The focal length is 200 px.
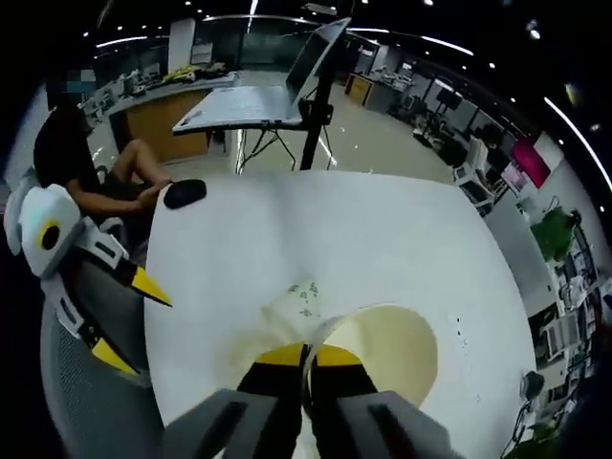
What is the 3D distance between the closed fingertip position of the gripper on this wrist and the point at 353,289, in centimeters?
22.9

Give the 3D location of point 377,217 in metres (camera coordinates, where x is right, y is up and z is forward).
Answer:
(0.171, 0.070, 0.464)

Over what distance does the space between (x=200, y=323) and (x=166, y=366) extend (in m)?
0.094

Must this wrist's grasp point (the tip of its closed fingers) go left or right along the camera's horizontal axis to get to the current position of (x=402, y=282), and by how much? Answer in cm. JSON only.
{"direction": "right", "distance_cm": 18.4}

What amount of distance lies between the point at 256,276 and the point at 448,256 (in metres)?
0.493

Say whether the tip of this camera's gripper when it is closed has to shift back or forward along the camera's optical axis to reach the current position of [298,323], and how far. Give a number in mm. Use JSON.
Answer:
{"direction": "forward", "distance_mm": 102}

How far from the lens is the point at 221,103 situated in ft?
1.229

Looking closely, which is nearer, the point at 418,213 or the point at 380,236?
the point at 380,236

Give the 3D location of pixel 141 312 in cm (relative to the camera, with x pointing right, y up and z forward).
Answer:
(-27.5, -10.9, 23.6)

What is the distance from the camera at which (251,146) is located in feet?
5.720

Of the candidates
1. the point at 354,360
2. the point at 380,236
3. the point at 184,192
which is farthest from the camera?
the point at 380,236

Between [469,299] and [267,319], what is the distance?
1.679 ft

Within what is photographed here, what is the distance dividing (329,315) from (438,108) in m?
4.445

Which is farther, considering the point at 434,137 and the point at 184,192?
the point at 434,137

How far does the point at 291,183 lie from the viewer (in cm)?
46.3

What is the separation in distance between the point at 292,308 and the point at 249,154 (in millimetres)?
1753

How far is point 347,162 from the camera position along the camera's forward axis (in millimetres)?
1888

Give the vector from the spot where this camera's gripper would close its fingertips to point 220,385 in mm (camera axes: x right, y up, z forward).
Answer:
(-133, -141, 86)

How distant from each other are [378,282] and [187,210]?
0.407 metres

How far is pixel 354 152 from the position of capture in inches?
80.71

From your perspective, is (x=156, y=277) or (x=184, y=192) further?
(x=184, y=192)

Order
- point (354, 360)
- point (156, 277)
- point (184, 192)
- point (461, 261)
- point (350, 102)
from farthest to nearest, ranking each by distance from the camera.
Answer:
point (350, 102), point (461, 261), point (184, 192), point (156, 277), point (354, 360)

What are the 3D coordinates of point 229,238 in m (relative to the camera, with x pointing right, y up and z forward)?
(-0.139, 0.014, 0.347)

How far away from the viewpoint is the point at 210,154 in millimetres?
1557

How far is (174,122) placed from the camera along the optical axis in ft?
3.735

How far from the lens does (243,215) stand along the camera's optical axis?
1.250ft

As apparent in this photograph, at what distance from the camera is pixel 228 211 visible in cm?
37.8
